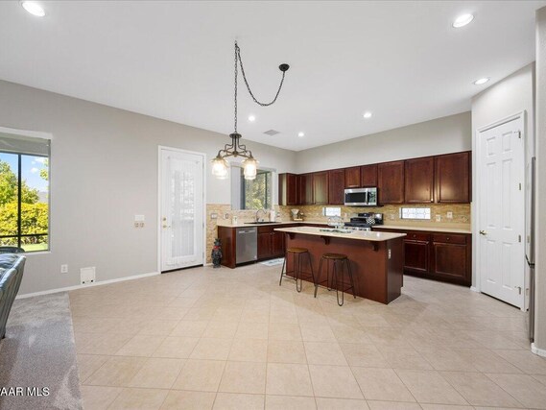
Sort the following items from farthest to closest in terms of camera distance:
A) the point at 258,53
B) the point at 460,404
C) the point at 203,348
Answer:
the point at 258,53
the point at 203,348
the point at 460,404

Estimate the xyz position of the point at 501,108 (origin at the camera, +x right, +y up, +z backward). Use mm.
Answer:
(3110, 1327, -3486)

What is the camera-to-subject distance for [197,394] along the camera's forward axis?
5.46 ft

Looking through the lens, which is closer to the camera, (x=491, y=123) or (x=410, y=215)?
(x=491, y=123)

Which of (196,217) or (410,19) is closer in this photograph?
(410,19)

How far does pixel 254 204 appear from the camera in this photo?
23.1 feet

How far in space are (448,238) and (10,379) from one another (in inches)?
220

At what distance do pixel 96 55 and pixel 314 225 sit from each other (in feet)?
17.4

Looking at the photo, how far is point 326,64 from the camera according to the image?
118 inches

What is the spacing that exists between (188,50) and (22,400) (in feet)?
10.9

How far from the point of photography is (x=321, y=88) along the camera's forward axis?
361 cm

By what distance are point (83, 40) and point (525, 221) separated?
551cm

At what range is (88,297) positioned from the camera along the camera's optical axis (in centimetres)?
335

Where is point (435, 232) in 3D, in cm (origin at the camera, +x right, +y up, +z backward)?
(282, -49, -440)

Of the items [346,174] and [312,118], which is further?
[346,174]

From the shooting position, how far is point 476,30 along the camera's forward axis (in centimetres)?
251

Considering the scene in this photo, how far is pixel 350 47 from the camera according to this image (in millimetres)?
2698

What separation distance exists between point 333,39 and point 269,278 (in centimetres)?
365

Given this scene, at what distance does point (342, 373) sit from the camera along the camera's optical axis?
1918 millimetres

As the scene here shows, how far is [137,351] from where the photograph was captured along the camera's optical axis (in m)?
2.12

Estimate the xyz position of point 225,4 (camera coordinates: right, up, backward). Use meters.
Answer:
(-0.42, 1.73, -2.07)

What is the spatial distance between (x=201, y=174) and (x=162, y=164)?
84cm

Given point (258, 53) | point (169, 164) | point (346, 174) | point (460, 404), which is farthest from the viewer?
point (346, 174)
